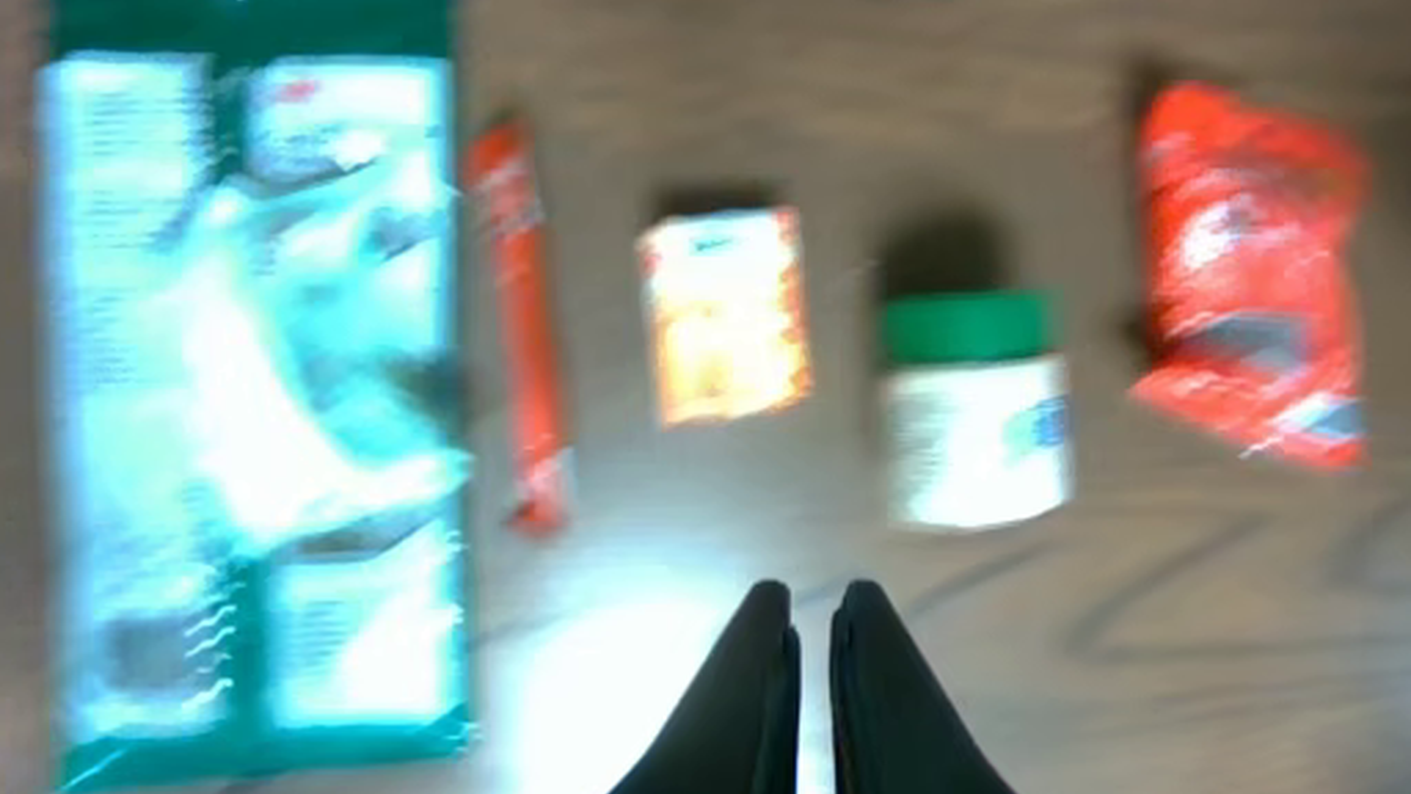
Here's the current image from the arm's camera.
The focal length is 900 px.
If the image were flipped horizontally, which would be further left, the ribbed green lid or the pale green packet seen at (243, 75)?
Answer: the ribbed green lid
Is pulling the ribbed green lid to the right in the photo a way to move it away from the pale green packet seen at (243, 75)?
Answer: yes
